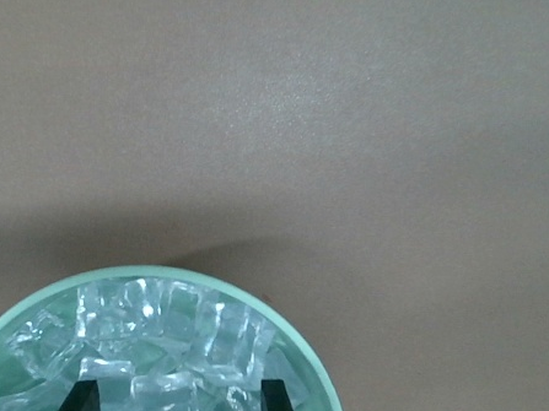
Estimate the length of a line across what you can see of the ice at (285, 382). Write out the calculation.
Real span ≈ 2.1 cm
Edge pixels: (266, 354), (301, 404)
Span in the image = √((301 − 266)² + (404 − 354)²) = 61 px
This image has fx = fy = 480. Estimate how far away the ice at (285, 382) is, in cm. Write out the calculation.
Depth = focal length × real span ÷ span in the image = 480 × 2.1 ÷ 61 = 16.5 cm
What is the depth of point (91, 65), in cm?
19.2
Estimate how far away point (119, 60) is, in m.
0.192
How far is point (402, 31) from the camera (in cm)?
19.2
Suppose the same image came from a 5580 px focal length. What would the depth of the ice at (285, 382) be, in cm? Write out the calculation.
Depth = focal length × real span ÷ span in the image = 5580 × 2.1 ÷ 61 = 192.1 cm
